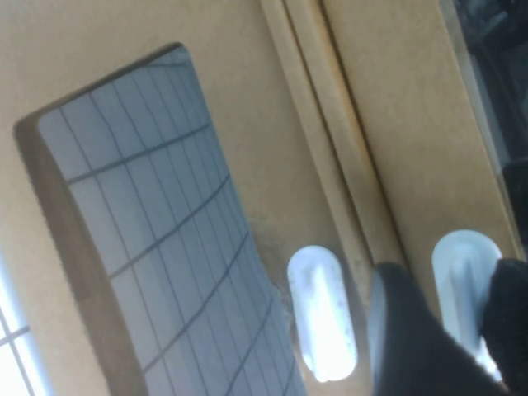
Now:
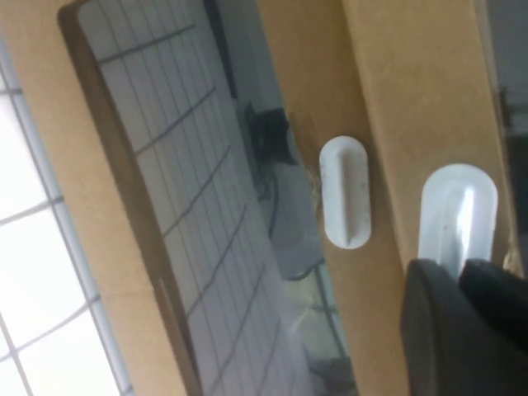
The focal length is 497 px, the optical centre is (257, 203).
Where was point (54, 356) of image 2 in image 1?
out of view
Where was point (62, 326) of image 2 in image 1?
out of view
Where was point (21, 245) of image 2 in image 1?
out of view
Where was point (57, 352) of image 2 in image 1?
out of view
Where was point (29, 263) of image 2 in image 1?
out of view
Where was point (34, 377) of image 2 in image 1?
out of view
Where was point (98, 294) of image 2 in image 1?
out of view
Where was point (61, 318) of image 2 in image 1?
out of view
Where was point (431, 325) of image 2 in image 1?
on the gripper
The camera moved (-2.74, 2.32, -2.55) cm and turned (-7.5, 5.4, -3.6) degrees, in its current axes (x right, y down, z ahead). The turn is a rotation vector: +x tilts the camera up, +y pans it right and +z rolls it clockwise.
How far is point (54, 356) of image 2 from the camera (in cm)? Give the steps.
Same point in image 1: out of view, so can't triangulate
Estimated depth: about 20.5 cm
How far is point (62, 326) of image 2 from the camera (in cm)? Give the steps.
Same point in image 1: out of view, so can't triangulate
Estimated depth: about 21.0 cm
